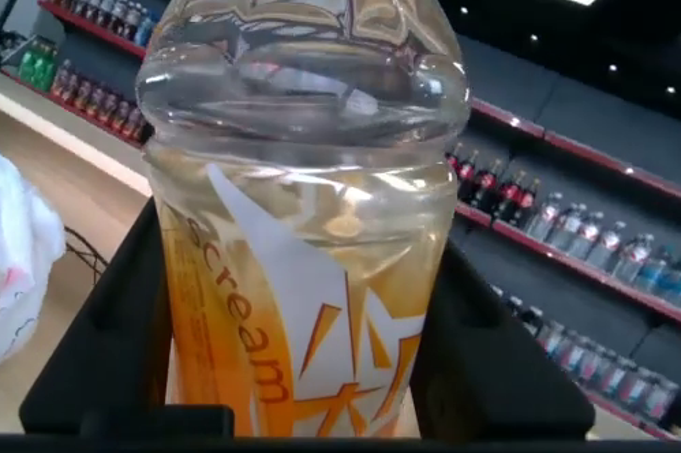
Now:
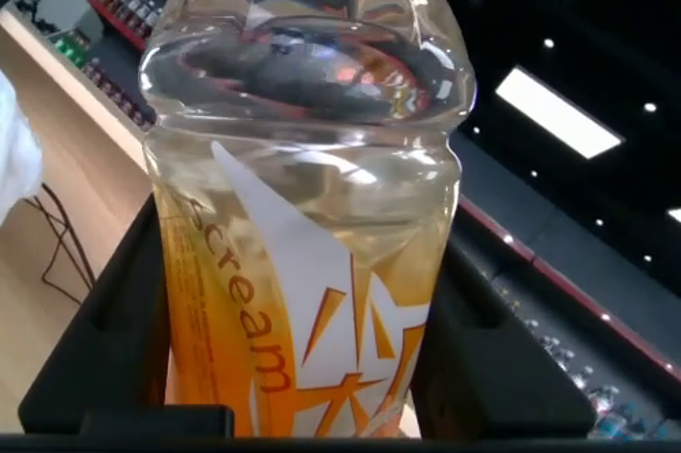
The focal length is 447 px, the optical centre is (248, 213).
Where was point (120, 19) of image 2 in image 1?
[77, 14]
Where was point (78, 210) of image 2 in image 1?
[100, 236]
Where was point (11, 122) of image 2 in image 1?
[23, 195]
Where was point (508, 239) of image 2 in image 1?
[513, 121]
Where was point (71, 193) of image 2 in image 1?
[89, 222]
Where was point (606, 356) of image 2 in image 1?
[634, 207]
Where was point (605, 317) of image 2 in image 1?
[625, 170]
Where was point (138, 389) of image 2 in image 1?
on the gripper
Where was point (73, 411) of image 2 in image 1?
on the gripper
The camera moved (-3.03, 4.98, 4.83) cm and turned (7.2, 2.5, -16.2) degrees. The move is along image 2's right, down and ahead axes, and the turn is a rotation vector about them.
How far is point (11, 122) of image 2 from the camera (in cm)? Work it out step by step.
In image 1: (23, 195)
Lens distortion: small
Corrected for the turn = (23, 195) rotated by (-7.2, -2.5, 16.2) degrees = (6, 185)
Disparity in y = 185 − 122 = 63 px
Pixels from centre = 185 − 213 = -28 px
Depth = (focal length × move down − pixels from centre × move ahead) / disparity = (447 × 4.98 − (-28) × 4.83) / 63 = (2226.06 − (-135.24)) / 63 = 2361.3 / 63 = 37.5 cm
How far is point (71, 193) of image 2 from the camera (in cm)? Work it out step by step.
In image 1: (89, 222)
Lens distortion: small
Corrected for the turn = (89, 222) rotated by (-7.2, -2.5, 16.2) degrees = (62, 230)
Disparity in y = 230 − 193 = 37 px
Pixels from centre = 230 − 213 = 17 px
Depth = (focal length × move down − pixels from centre × move ahead) / disparity = (447 × 4.98 − 17 × 4.83) / 37 = (2226.06 − 82.11) / 37 = 2143.95 / 37 = 57.9 cm
